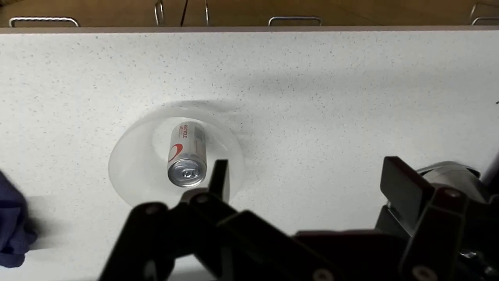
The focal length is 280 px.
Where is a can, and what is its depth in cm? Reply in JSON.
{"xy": [188, 148], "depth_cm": 41.1}
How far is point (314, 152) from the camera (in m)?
0.56
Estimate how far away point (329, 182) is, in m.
0.61
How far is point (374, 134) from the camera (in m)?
0.56
